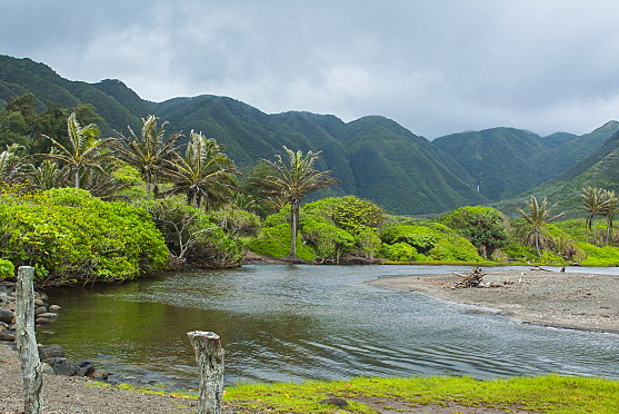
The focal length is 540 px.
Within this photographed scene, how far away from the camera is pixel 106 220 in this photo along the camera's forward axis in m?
33.0

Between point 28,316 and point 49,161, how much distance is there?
53273 mm

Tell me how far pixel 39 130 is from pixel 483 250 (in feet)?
207

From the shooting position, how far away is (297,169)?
6149cm

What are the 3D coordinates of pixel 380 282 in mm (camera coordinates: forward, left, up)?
(40171, -5229, -5598)

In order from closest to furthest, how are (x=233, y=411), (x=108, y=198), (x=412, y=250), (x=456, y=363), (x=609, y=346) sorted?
(x=233, y=411), (x=456, y=363), (x=609, y=346), (x=108, y=198), (x=412, y=250)

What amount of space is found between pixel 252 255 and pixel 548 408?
175 ft

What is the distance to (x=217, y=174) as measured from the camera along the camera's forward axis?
2007 inches

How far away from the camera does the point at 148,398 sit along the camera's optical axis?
31.9 feet

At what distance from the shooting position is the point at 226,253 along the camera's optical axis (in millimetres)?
48367

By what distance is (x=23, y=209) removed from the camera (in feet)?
89.6

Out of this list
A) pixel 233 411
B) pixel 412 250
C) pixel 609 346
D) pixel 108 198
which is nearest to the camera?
pixel 233 411

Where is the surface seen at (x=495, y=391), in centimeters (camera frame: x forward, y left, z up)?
(1171, -399, -398)

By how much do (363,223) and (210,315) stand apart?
50467mm

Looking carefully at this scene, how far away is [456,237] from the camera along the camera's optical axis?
7348 cm

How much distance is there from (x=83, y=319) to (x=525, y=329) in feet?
54.6

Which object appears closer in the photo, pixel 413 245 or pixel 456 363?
pixel 456 363

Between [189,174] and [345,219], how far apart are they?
81.8 feet

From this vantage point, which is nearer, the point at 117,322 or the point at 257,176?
the point at 117,322

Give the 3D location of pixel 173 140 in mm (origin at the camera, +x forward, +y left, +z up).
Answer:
(52840, 13310, 6413)

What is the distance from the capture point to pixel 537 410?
10589 millimetres

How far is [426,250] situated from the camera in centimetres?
6944

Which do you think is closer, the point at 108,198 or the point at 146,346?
the point at 146,346
